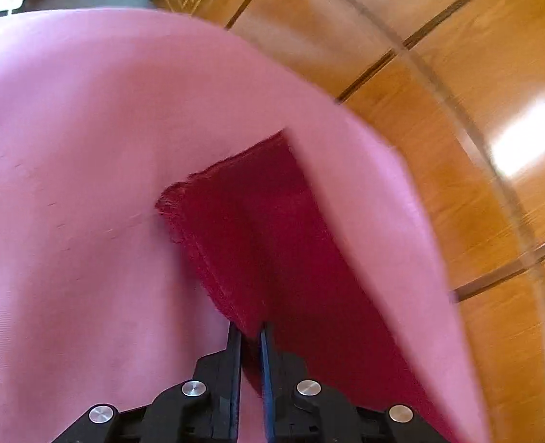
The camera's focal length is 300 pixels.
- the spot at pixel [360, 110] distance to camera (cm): 49.8
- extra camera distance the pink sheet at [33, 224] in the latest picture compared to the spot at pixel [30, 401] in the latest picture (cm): 3.2
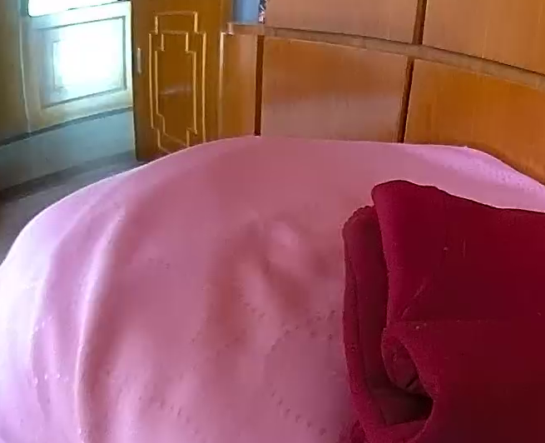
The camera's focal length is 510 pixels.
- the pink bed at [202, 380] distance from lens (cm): 23.8
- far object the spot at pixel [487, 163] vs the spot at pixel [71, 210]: spot at pixel [487, 163]
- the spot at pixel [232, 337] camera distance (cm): 26.4
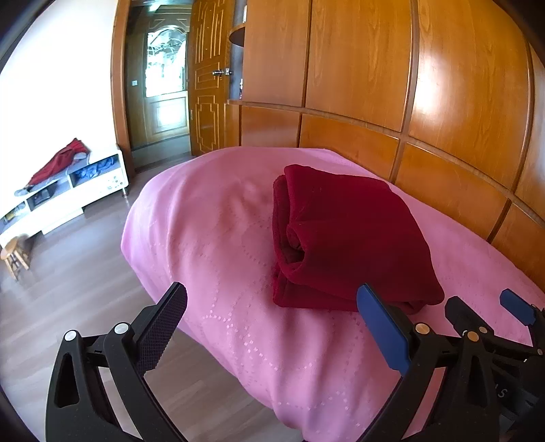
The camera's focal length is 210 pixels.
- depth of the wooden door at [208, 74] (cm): 142.6
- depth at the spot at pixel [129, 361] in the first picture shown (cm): 10.3
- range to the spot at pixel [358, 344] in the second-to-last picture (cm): 19.9
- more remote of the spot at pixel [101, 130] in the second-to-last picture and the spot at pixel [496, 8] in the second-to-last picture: spot at pixel [101, 130] in the second-to-last picture
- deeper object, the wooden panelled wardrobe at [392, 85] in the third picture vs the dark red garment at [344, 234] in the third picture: wooden panelled wardrobe
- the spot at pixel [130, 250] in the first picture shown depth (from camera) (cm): 12.9
